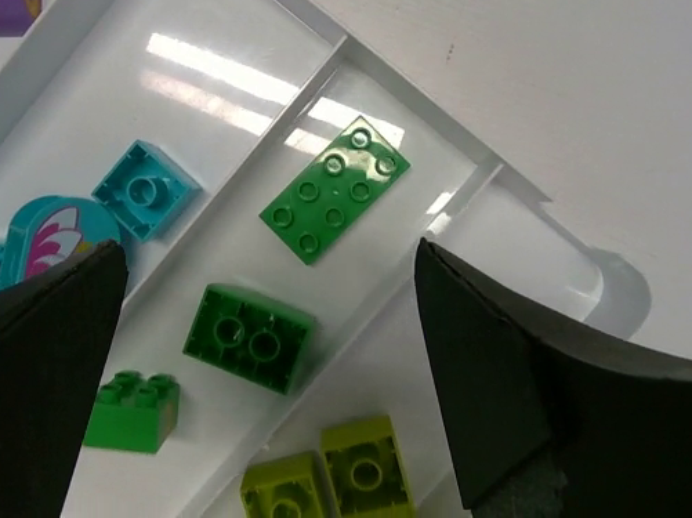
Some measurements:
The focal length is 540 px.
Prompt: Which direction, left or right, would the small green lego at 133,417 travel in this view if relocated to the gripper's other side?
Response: right

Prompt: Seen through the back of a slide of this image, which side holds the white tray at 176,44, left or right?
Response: right

